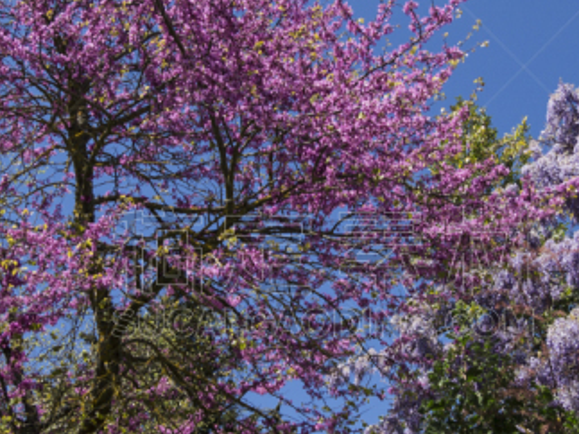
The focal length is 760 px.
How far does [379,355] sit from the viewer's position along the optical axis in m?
6.54

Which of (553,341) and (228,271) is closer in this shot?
(228,271)

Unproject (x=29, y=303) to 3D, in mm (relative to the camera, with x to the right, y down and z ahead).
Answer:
(-2021, 689, 5989)

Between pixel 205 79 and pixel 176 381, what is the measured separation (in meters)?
2.57

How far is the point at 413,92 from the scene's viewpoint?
679 cm

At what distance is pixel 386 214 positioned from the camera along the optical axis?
643 cm

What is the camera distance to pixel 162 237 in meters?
6.43

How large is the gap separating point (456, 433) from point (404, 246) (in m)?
1.60

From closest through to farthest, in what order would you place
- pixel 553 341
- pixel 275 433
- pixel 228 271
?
pixel 228 271 < pixel 275 433 < pixel 553 341

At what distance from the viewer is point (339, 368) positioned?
264 inches

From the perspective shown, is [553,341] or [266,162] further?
[553,341]

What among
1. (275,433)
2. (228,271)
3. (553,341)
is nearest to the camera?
(228,271)

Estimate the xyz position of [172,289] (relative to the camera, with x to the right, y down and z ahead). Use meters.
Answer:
(-1.04, 0.66, 6.86)

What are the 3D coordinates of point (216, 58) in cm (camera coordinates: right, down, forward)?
(-57, -122, 609)

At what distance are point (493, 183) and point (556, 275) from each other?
12.4 feet

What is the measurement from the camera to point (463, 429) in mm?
6030

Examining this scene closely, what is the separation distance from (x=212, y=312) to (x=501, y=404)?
8.61ft

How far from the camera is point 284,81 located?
611 centimetres

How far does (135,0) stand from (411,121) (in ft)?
8.27

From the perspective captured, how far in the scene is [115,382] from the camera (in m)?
6.53

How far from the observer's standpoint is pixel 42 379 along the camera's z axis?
21.7ft

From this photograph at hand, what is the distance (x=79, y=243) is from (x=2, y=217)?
1.58 m

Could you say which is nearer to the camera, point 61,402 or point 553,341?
point 61,402
